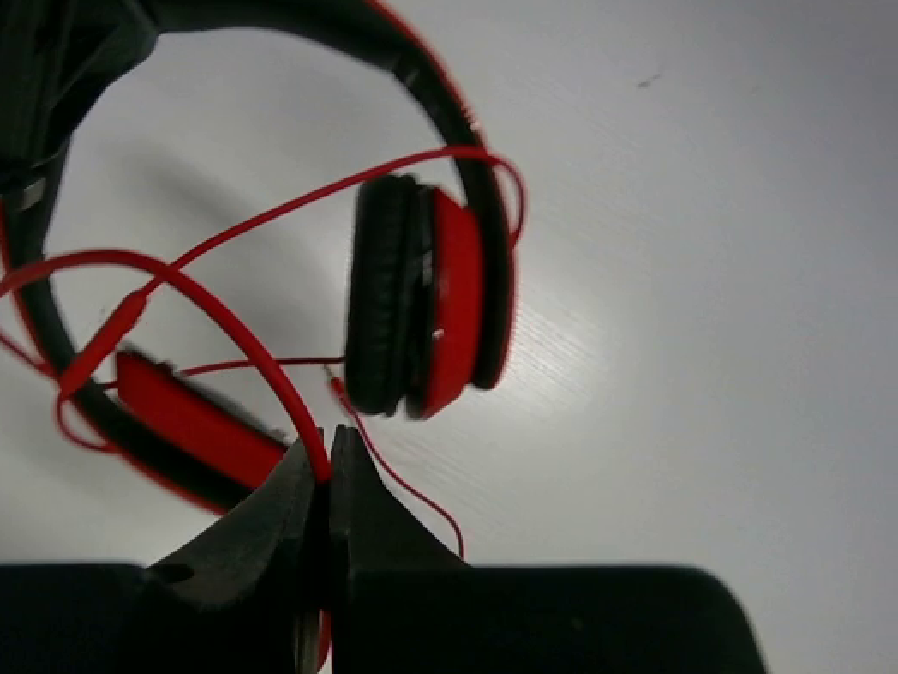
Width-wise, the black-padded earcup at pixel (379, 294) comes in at 2.0 cm.
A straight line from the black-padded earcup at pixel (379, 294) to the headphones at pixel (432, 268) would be 1.9 cm long.
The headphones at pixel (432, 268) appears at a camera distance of 22.0 cm.
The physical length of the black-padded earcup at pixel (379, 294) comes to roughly 8.2 cm.
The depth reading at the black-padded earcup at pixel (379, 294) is 21.9 cm.
